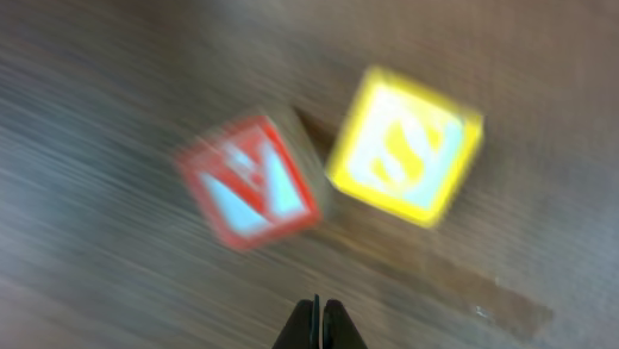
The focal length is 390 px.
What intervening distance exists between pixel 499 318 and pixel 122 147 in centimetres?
14.7

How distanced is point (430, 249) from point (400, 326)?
0.033 m

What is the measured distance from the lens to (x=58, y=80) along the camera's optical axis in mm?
134

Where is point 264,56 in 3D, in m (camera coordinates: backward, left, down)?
(-0.122, 0.014, -0.037)

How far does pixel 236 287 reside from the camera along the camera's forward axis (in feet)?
0.482

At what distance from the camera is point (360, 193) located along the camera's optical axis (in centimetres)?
9.8

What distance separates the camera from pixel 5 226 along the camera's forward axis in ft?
0.508

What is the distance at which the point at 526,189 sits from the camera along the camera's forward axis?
12.1cm

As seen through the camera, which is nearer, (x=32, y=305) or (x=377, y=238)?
(x=377, y=238)

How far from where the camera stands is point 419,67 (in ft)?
0.379

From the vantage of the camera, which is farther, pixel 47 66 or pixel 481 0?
pixel 47 66

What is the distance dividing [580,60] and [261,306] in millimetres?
133

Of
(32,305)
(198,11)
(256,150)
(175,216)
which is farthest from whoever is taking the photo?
(32,305)

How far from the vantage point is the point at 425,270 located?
5.26 inches

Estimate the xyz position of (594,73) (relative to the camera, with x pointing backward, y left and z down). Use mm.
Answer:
(-109, -83, -29)

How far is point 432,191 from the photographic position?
0.095m

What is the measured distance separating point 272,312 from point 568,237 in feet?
0.351

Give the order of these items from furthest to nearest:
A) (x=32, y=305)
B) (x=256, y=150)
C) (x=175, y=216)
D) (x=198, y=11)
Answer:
1. (x=32, y=305)
2. (x=175, y=216)
3. (x=198, y=11)
4. (x=256, y=150)

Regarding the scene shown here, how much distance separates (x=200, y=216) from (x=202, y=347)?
0.058 m

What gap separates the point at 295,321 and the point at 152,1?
105 millimetres

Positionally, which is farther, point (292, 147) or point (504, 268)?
point (504, 268)

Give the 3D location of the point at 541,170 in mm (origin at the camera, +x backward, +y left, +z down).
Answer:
(-119, -73, -1)

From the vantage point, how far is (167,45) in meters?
0.125
